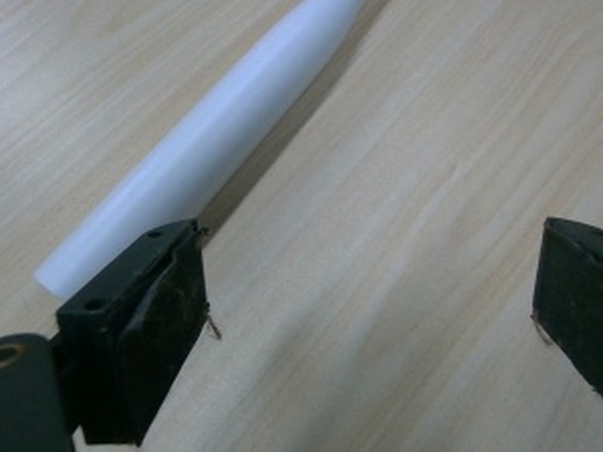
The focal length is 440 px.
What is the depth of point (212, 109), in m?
0.146
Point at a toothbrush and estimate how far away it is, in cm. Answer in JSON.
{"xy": [222, 132], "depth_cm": 14.4}
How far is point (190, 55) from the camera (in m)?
0.189
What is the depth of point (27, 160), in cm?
17.1
